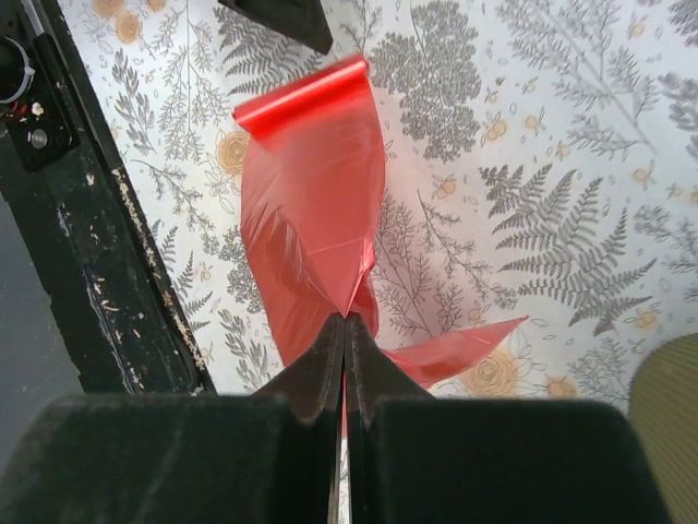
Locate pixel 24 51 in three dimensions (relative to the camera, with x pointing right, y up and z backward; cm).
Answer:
(-33.0, 21.8, -43.1)

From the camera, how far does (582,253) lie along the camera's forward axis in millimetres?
327

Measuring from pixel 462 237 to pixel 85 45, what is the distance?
1.378 feet

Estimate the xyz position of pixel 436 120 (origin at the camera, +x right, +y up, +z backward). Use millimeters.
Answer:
(72, 120, -350)

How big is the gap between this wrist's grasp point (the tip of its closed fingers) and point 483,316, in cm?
22.6

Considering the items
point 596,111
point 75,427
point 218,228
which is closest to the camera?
point 75,427

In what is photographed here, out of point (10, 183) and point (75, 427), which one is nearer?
point (75, 427)

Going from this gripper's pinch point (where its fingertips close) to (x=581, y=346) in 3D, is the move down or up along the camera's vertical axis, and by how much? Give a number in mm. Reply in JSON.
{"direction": "down", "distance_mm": 42}

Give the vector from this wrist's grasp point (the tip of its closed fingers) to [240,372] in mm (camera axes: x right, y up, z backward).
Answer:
(-100, -79, -247)

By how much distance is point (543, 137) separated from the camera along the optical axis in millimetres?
332

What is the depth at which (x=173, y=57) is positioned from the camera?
0.406m

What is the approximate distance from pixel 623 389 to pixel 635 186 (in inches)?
6.04

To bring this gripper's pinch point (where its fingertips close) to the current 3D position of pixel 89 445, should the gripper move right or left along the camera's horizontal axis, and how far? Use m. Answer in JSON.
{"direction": "left", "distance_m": 0.018}

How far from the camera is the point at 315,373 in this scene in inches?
3.60

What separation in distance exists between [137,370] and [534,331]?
373mm

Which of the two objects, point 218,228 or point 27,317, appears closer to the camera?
point 218,228

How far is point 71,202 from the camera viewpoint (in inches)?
17.38

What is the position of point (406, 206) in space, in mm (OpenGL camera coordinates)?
(47, 50, -358)

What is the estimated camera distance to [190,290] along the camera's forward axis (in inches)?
16.02

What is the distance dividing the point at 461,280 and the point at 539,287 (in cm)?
5.9

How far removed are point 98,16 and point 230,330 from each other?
1.121 ft

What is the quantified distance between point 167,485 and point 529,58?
1.260ft

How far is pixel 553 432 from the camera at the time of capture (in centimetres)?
3.2

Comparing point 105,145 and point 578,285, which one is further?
point 105,145

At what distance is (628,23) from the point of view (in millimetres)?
316

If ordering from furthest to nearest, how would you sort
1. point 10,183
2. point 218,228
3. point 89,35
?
point 10,183 > point 89,35 > point 218,228

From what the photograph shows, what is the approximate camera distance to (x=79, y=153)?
43.9 cm
